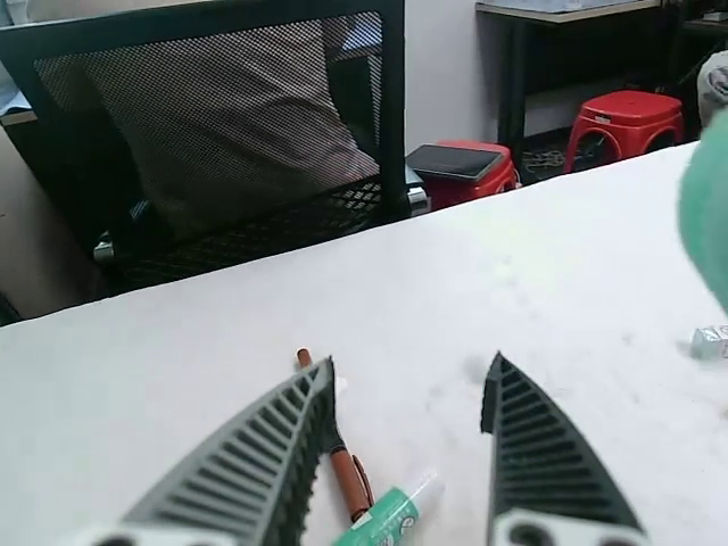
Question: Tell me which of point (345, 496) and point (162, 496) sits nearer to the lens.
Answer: point (162, 496)

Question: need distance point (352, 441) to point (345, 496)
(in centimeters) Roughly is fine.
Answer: 4

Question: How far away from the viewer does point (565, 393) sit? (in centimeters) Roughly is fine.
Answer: 32

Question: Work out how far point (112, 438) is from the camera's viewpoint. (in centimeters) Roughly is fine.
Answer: 31

